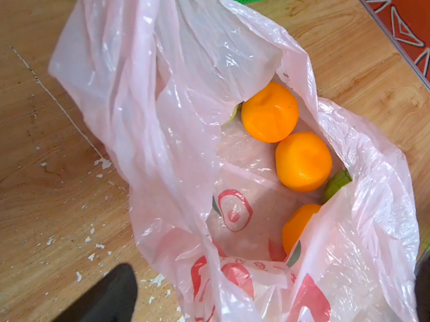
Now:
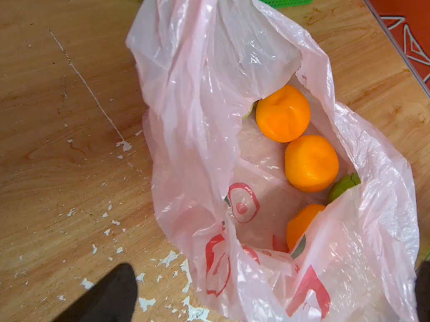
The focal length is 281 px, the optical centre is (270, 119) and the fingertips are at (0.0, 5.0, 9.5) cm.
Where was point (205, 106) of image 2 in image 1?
[172, 125]
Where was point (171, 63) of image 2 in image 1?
[111, 89]
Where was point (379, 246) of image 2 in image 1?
[375, 247]
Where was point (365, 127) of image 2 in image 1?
[353, 122]
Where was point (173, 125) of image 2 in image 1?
[130, 154]
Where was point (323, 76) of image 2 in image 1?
[304, 75]
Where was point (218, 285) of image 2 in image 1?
[205, 313]
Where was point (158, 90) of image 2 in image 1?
[101, 120]
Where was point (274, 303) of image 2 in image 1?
out of view
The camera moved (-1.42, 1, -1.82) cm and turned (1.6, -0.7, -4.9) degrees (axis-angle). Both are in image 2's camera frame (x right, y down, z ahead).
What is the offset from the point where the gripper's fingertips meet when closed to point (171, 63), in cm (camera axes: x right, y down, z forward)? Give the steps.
Match in image 1: (111, 89)
Lens distortion: small
With the camera's turn undone = (111, 89) rotated by (-1.6, 0.7, 4.9) degrees = (119, 84)
Parallax in x = 119 - 171 = -52 px
Pixels from centre = 119 - 270 = -151 px
Depth = (focal length × move right - pixels from centre × move ahead) / parallax = (281 × (-1.42) - (-151) × (-1.82)) / (-52) = (-399.02 - 274.82) / (-52) = -673.84 / (-52) = 13.0 cm
Right of the camera ≈ -4.6 cm
Down from the camera ≈ -2.4 cm
Offset = (right, down, depth) - fingertips = (-4.6, -2.4, 13.0) - (0.0, 5.0, 9.5) = (-4.6, -7.4, 3.5) cm
Is that point where the fingertips would close? no
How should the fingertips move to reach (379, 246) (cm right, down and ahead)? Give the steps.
Match in image 1: (375, 247)
Lens distortion: small
With the camera's turn undone = (375, 247) rotated by (-1.6, 0.7, 4.9) degrees = (369, 266)
Parallax in y = 266 - 246 = 20 px
Pixels from centre = 266 - 119 = 147 px
Depth = (focal length × move down - pixels from centre × move ahead) / parallax = (281 × 1 - 147 × (-1.82)) / 20 = (281 - (-267.54)) / 20 = 548.54 / 20 = 27.4 cm
Right of the camera ≈ 10.7 cm
Down from the camera ≈ 11.6 cm
Offset = (right, down, depth) - fingertips = (10.7, 11.6, 27.4) - (0.0, 5.0, 9.5) = (10.7, 6.6, 17.9) cm
Is that point where the fingertips would close? no
